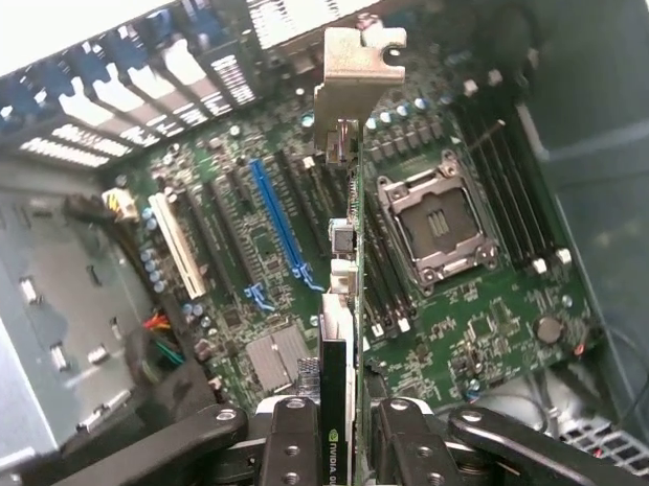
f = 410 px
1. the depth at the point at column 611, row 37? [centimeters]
21.2 cm
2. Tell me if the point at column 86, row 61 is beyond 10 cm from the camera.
yes
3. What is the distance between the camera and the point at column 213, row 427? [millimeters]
92 mm
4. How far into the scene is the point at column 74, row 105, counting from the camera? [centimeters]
22.1 cm
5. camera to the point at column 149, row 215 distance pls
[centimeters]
32.3 cm
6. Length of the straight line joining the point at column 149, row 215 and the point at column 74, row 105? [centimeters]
11.5 cm
